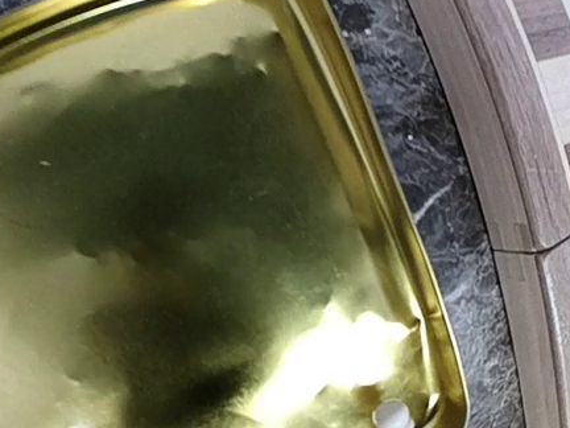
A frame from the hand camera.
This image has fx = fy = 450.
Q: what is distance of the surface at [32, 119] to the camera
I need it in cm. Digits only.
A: 11.0
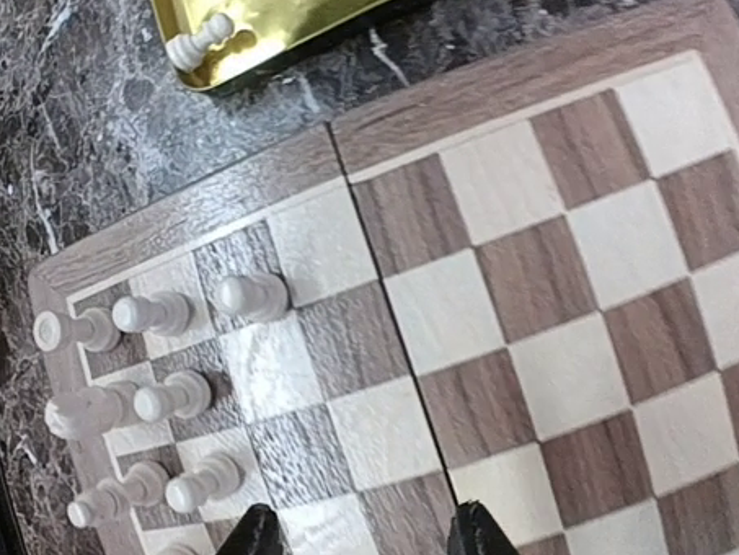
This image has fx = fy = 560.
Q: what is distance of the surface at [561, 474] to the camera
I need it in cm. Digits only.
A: 15.4
